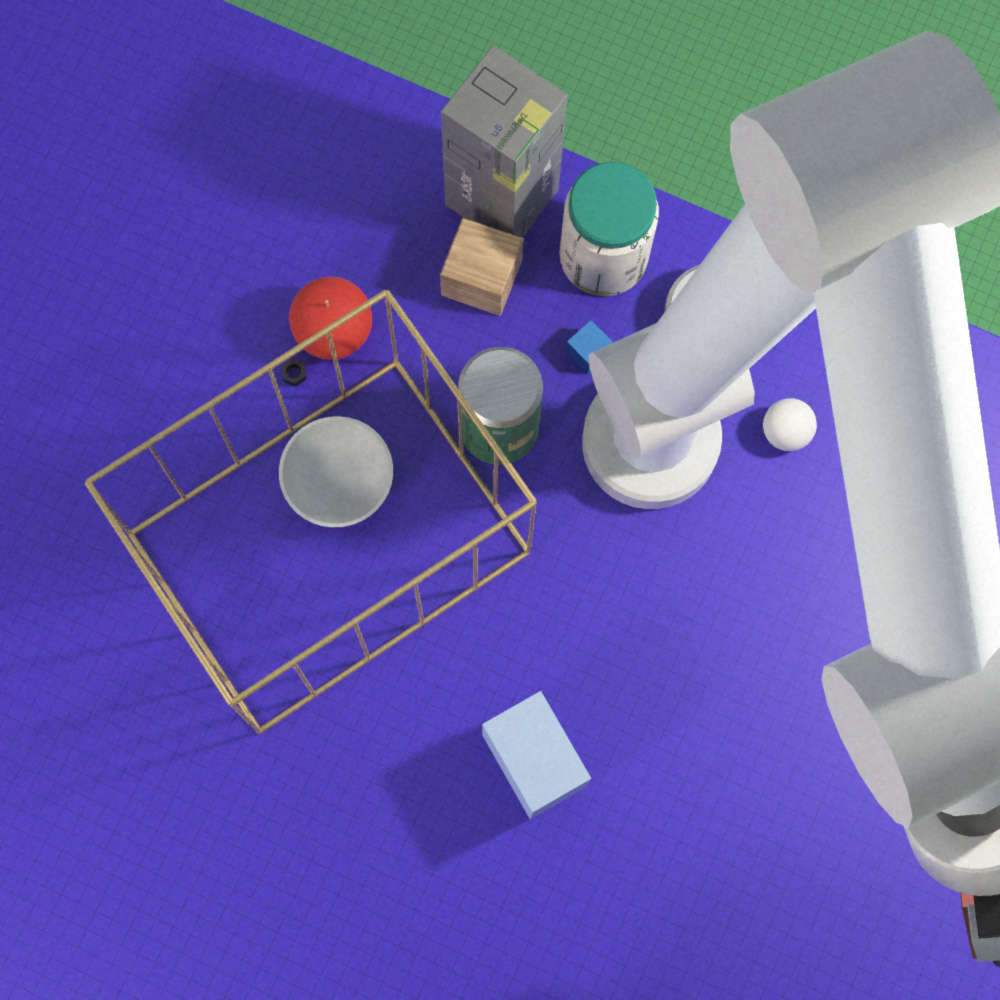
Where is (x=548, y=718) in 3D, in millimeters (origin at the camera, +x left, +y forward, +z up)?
(-37, 1469, -168)

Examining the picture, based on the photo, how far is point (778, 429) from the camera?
1566 mm

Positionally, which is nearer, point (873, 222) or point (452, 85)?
point (873, 222)

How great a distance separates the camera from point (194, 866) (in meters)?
1.518

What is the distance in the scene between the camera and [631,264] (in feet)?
5.130

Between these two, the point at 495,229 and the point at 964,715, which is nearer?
the point at 964,715

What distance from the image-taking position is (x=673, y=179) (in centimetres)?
242.7

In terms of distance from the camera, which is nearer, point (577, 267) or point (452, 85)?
point (577, 267)

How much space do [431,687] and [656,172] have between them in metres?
1.076

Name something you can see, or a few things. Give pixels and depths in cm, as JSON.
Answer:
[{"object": "bowl", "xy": [335, 471], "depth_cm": 158.9}]

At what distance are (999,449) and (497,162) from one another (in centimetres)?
49.0

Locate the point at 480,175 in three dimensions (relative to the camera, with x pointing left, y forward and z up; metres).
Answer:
(0.016, 1.530, 0.260)

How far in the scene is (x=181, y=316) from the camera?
1.624 meters

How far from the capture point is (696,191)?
2.424 metres

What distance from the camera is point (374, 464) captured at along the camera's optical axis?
5.199ft

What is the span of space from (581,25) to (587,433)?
1.067 m

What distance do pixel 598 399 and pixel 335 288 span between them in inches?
9.23

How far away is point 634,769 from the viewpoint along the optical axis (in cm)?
153.8
